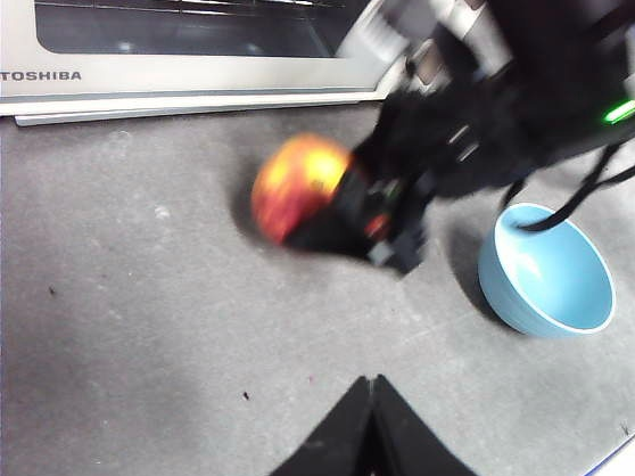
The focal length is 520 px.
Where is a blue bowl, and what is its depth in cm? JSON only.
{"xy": [544, 280], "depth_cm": 48.6}
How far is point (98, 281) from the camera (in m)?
0.310
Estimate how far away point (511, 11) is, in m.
0.243
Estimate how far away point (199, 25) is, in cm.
41.7
